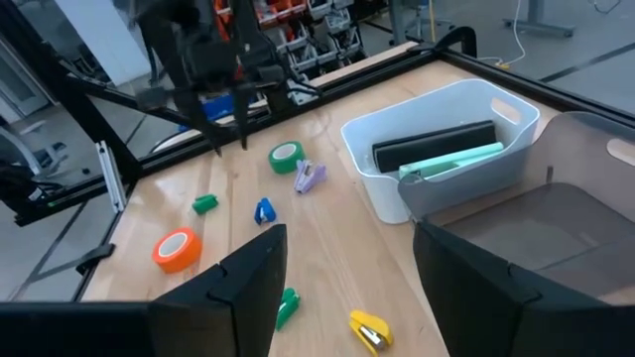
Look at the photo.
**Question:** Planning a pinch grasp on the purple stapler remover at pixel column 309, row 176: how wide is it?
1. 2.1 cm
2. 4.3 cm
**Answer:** 2

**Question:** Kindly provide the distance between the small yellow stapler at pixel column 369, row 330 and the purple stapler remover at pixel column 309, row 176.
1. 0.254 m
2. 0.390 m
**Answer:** 1

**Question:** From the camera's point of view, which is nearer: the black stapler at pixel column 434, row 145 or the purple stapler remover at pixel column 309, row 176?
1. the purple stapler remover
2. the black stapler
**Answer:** 2

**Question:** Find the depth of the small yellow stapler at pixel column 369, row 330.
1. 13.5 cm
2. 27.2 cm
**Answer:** 2

